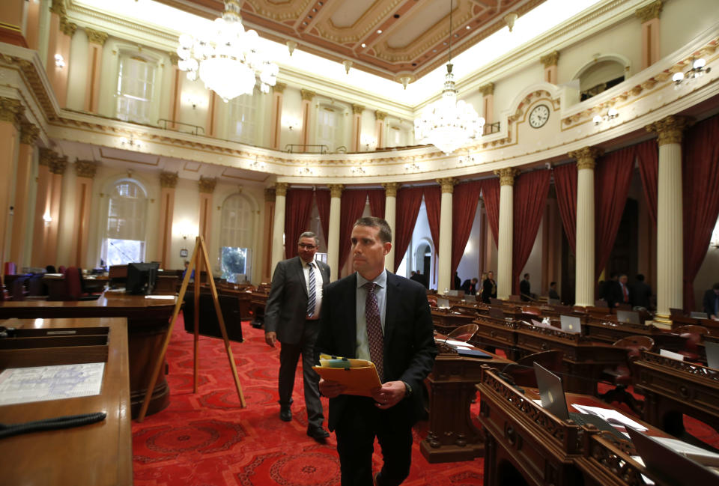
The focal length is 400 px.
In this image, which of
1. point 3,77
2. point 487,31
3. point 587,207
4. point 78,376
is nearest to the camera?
point 78,376

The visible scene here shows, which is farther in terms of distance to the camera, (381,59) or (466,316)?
(381,59)

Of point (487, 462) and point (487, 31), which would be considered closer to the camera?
point (487, 462)

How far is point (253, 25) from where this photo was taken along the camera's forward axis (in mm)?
12086

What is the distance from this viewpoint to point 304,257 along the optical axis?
3.36m

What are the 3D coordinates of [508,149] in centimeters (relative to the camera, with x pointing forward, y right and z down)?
(1055, 390, -244)

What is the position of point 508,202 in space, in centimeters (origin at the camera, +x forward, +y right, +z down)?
(1075, 397, -107)

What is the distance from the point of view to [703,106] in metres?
6.71

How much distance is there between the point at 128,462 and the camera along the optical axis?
2.57 ft

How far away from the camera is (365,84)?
16359 millimetres

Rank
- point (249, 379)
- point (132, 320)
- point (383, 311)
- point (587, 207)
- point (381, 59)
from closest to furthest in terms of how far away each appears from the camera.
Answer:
point (383, 311) < point (132, 320) < point (249, 379) < point (587, 207) < point (381, 59)

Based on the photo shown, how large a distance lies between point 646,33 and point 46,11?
48.2 feet

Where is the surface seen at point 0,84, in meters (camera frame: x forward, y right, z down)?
(7.33, -6.51, -2.88)

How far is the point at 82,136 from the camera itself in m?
11.0

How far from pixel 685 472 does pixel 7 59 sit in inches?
405

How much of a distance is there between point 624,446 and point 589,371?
3002 millimetres

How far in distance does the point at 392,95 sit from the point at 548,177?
8.83 meters

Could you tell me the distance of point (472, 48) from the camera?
44.7 feet

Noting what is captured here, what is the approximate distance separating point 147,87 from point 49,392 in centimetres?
1488

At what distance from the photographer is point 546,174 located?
10242 mm

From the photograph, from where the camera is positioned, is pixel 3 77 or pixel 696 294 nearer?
pixel 3 77

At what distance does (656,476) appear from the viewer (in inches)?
41.9

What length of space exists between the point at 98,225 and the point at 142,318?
11962 mm
